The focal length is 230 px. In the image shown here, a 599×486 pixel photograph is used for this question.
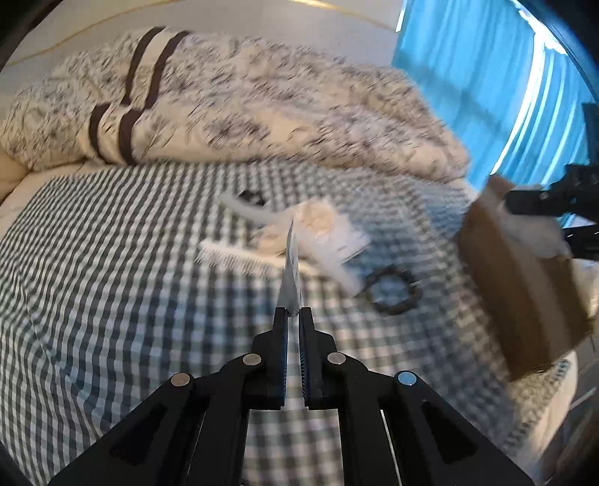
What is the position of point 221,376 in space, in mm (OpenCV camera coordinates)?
(-23, 39, 65)

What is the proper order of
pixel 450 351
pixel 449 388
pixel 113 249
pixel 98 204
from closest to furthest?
pixel 449 388
pixel 450 351
pixel 113 249
pixel 98 204

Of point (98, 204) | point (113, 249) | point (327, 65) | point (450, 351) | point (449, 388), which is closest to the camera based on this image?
point (449, 388)

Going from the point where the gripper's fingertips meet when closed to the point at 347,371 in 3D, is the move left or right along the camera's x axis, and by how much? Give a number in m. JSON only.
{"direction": "right", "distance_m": 0.019}

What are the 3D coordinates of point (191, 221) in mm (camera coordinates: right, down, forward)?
(-126, -44, 272)

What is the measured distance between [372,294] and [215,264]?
17.4 centimetres

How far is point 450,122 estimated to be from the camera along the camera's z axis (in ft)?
3.800

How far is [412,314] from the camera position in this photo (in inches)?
8.96

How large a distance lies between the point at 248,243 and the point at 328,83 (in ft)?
1.768

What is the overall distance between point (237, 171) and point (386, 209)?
256mm

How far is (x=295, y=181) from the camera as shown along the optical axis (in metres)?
0.362

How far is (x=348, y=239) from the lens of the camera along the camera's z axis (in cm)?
26.5

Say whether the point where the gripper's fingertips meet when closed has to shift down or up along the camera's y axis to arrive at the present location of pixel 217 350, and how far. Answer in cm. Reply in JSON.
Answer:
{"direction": "down", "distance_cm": 4.3}

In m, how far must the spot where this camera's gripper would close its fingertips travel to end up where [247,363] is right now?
0.061

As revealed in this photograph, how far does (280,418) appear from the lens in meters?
0.144

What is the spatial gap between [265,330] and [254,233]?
0.127 metres

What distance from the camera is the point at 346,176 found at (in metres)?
0.405

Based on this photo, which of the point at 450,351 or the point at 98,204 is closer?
the point at 450,351

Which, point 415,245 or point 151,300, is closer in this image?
point 151,300

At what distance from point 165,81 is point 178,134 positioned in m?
0.311

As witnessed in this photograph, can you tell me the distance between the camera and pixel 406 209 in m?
0.358

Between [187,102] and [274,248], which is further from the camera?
[187,102]

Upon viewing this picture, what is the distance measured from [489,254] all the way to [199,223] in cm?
40.3

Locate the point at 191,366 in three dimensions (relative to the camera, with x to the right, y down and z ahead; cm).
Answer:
(-8.0, 9.0, 15.8)

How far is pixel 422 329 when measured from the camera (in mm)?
214

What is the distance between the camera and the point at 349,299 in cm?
23.2

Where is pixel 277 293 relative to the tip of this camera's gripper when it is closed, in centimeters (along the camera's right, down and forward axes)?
(-1.3, 0.2, 9.1)
